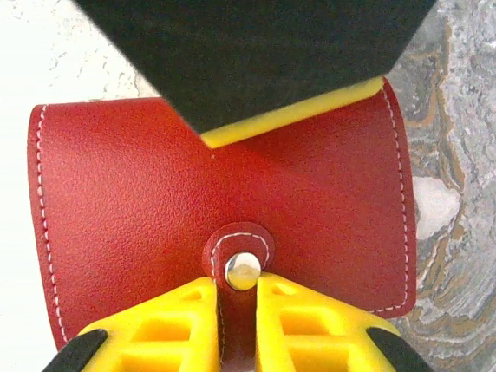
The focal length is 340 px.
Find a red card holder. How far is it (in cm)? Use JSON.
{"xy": [132, 196], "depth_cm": 9.0}
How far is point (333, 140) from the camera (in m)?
0.094
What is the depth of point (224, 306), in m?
0.086
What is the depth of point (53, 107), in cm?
9.6
